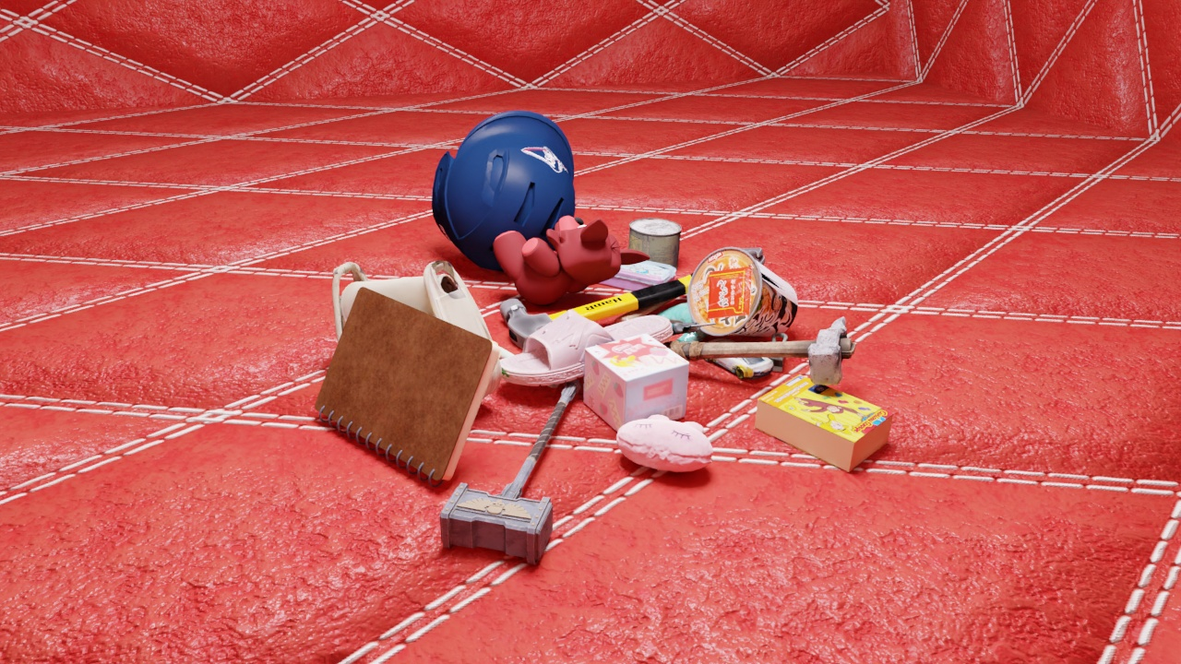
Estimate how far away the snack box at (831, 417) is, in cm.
99.1
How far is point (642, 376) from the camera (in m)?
0.986
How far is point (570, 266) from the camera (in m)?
1.228
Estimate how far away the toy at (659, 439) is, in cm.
94.6
